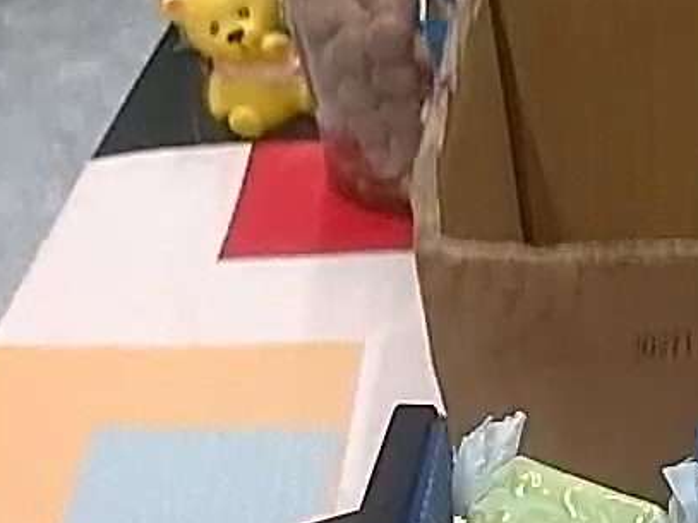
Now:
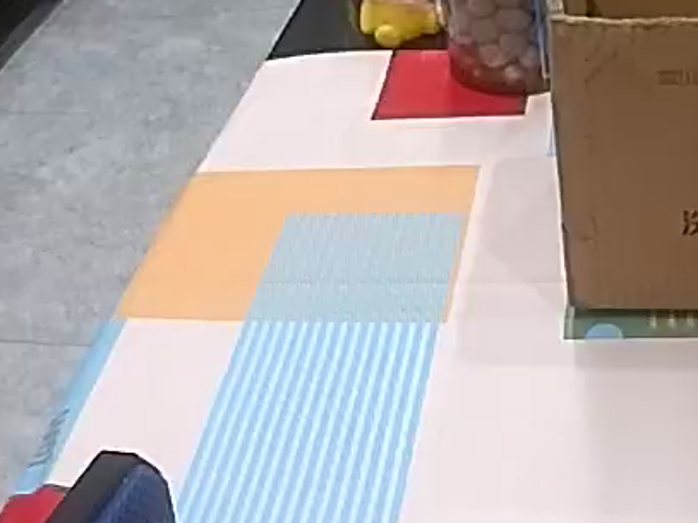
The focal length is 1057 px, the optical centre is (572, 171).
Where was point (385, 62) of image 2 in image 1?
[241, 163]
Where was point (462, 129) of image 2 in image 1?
[339, 276]
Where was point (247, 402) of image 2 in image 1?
out of view
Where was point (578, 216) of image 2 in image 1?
out of view
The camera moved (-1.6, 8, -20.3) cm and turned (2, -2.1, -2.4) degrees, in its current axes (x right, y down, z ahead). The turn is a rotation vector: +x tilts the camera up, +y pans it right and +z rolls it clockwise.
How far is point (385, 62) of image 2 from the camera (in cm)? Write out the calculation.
Match in image 1: (241, 163)
Lens distortion: too large to triangulate
Depth by eye ~ 70.4 cm
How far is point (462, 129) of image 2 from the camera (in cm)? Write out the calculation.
Match in image 1: (339, 276)
Lens distortion: small
Corrected for the turn = (339, 276) rotated by (-2, 2.1, 2.4) degrees = (374, 303)
Parallax in y = 303 - 129 = 174 px
Pixels from centre = 303 - 171 = 132 px
Depth = (focal length * move down - pixels from centre * move ahead) / parallax = (1057 * 8 - 132 * (-20.3)) / 174 = (8456 - (-2679.6)) / 174 = 11135.6 / 174 = 64.0 cm
